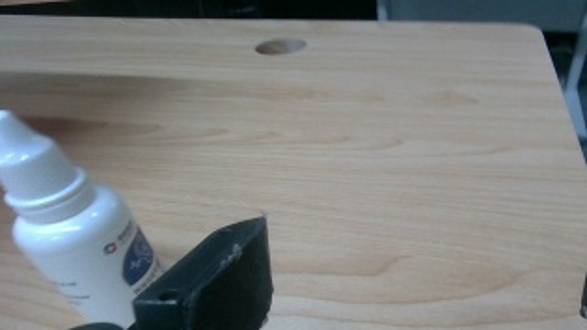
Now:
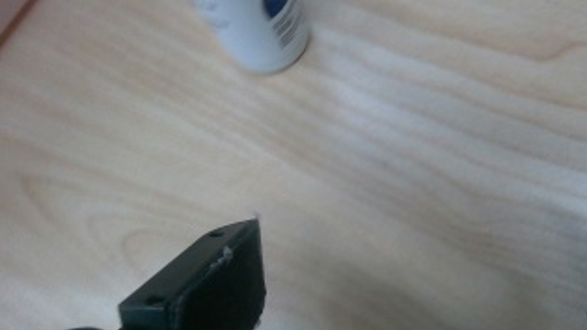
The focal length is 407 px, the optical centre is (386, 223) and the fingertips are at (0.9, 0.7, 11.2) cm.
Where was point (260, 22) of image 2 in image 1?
[122, 288]
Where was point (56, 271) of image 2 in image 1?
out of view
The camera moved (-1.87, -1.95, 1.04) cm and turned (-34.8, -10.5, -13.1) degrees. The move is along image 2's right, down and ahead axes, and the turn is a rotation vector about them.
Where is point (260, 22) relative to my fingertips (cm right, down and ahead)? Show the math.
In image 1: (122, 288)
Lens distortion: small
Without the rotation = (122, 288) rotated by (34.8, 10.5, 13.1) degrees = (213, -24)
Disparity in x = 213 − 260 = -47 px
Pixels from centre = 213 − 386 = -173 px
Depth = (focal length × move right − pixels from centre × move ahead) ÷ disparity = (407 × (-1.87) − (-173) × 1.04) ÷ (-47) = (-761.09 − (-179.92)) ÷ (-47) = -581.17 ÷ (-47) = 12.4 cm
Right of the camera = (x − centre x) × depth ÷ focal length = (260 − 386) × 12.4 ÷ 407 = -3.8 cm
Down from the camera = (y − centre y) × depth ÷ focal length = (22 − 223) × 12.4 ÷ 407 = -6.1 cm
From the fingertips = (right, down, depth) − fingertips = (-3.8, -6.1, 12.4) − (0.9, 0.7, 11.2) = (-4.7, -6.8, 1.2) cm
Between the fingers? no
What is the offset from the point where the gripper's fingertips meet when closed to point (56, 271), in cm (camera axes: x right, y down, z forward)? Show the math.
In image 1: out of view, so can't triangulate
Depth by eye ≈ 13.1 cm
Right of the camera ≈ -10.8 cm
Down from the camera ≈ 1.6 cm
From the fingertips = (right, down, depth) − fingertips = (-10.8, 1.6, 13.1) − (0.9, 0.7, 11.2) = (-11.7, 0.9, 1.9) cm
Between the fingers? no
